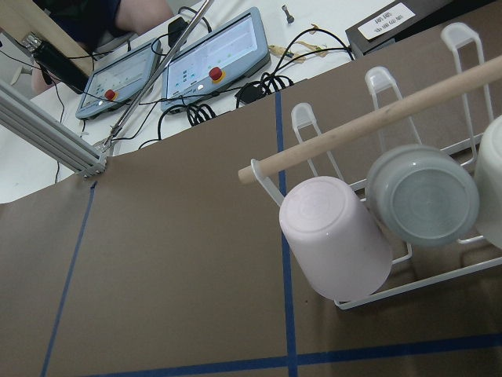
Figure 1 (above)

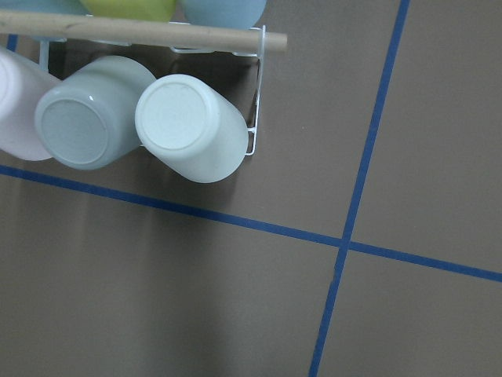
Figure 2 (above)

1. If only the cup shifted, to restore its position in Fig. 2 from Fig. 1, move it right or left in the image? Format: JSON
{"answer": "left"}
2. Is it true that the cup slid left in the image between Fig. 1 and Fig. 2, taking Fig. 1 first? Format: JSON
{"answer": "yes"}
